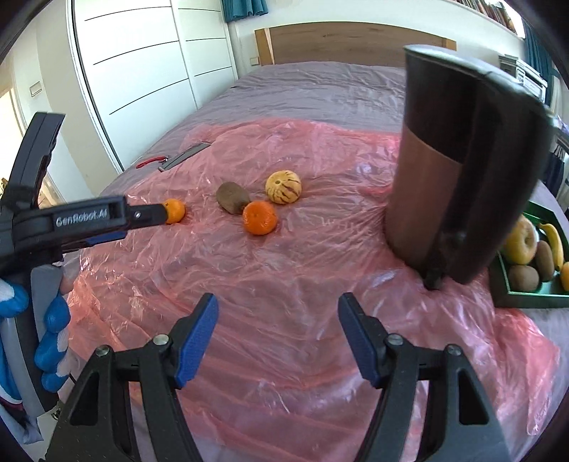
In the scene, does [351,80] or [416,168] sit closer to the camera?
[416,168]

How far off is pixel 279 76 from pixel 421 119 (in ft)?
4.37

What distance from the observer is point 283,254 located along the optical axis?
0.26m

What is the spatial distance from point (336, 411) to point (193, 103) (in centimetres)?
158.2

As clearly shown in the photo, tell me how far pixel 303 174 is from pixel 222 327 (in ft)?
0.86

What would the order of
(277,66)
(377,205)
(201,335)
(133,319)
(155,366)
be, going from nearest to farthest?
(155,366) → (201,335) → (133,319) → (377,205) → (277,66)

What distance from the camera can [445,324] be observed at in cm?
15.5

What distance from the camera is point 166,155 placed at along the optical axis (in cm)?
57.6

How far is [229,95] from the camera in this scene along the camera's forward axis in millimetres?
986

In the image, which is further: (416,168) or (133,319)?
(133,319)

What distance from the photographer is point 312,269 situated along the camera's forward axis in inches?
9.30

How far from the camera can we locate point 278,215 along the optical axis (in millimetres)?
308

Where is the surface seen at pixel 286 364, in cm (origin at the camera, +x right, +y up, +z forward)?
(0.7, -11.1, 17.1)

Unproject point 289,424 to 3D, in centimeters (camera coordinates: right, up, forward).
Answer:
(0.9, -15.0, 12.9)

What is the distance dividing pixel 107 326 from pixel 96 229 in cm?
20.3

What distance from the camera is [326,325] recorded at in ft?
0.62

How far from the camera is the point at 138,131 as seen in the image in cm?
86.1
